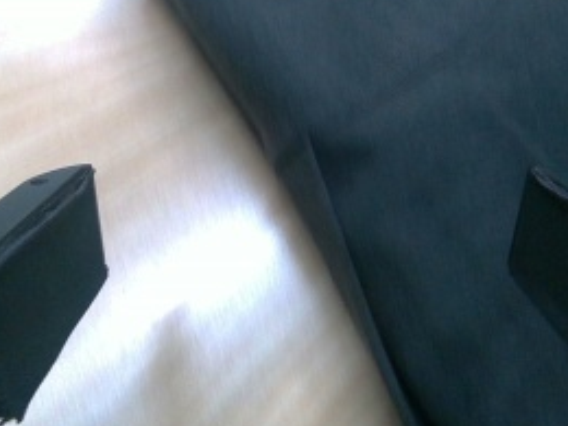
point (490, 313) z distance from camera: 128 millimeters.
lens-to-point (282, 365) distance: 137 millimeters.
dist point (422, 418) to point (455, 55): 122 millimeters.
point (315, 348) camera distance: 139 millimeters.
